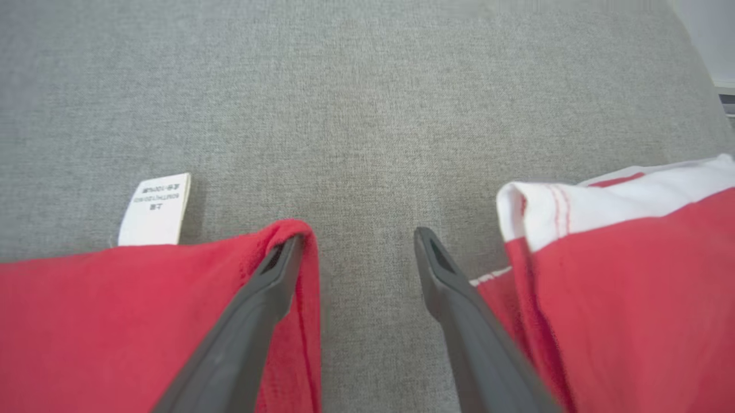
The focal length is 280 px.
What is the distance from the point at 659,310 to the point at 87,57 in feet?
0.924

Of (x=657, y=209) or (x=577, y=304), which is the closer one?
(x=577, y=304)

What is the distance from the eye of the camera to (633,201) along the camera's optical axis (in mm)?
98

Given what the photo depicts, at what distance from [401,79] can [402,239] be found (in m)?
0.092

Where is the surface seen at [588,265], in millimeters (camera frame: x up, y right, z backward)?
(-18, 65, -81)

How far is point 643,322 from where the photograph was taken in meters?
0.081

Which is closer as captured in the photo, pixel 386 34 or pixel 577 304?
pixel 577 304

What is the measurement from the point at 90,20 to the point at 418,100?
0.202 metres

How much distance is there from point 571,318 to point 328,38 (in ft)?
0.579

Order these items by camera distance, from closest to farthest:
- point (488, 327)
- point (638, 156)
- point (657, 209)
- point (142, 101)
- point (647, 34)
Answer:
1. point (488, 327)
2. point (657, 209)
3. point (142, 101)
4. point (638, 156)
5. point (647, 34)

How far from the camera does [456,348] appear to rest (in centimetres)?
6.9

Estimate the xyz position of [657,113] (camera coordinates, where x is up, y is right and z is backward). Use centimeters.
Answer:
(6.2, 19.8, -18.3)

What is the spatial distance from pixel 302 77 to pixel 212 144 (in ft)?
0.197

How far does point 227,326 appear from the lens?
66 millimetres

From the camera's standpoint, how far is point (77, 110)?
0.139 m

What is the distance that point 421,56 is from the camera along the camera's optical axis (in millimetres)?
168

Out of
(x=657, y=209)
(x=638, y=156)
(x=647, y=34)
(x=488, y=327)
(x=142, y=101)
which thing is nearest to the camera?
(x=488, y=327)

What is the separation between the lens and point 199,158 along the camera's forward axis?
137mm

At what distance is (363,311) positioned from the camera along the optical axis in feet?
0.417

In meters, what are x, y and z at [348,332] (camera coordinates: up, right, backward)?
(-0.057, -0.008, -0.124)

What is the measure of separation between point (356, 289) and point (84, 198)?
5.30 inches

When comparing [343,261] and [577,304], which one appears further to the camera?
[343,261]

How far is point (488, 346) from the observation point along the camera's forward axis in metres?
0.062
